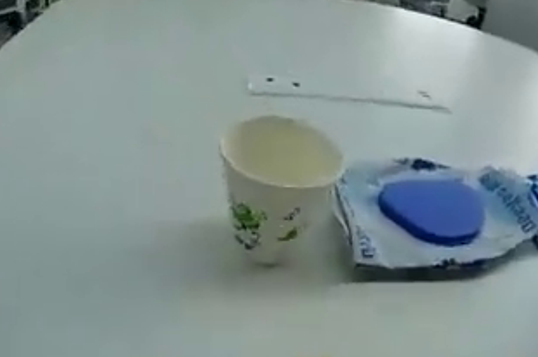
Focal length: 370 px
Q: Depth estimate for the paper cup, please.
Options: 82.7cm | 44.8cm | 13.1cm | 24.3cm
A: 24.3cm
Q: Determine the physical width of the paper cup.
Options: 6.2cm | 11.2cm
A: 6.2cm
